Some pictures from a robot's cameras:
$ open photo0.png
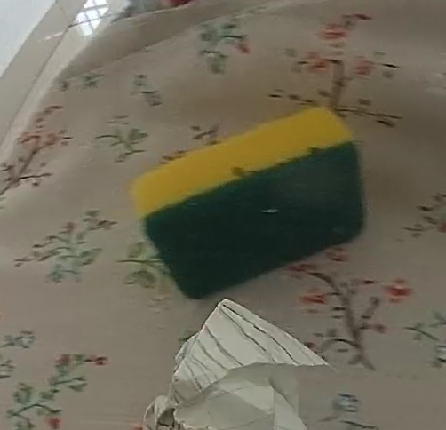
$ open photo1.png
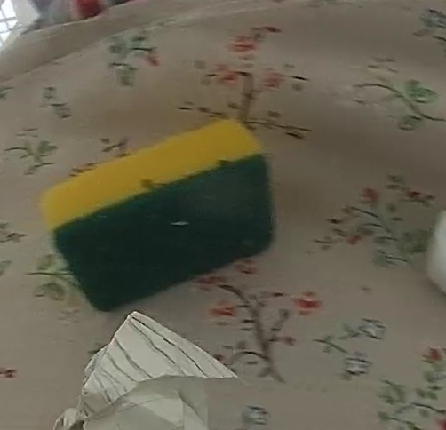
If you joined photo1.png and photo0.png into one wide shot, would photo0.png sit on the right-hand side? No.
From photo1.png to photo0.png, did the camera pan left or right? Left.
